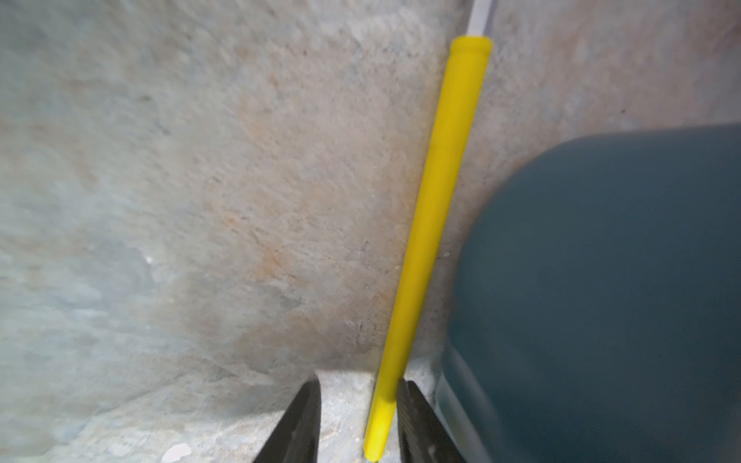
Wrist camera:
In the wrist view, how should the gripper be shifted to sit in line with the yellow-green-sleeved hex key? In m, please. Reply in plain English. About 0.023 metres right and 0.095 metres up.
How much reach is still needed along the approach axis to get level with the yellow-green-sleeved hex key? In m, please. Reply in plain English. 0.006 metres or so.
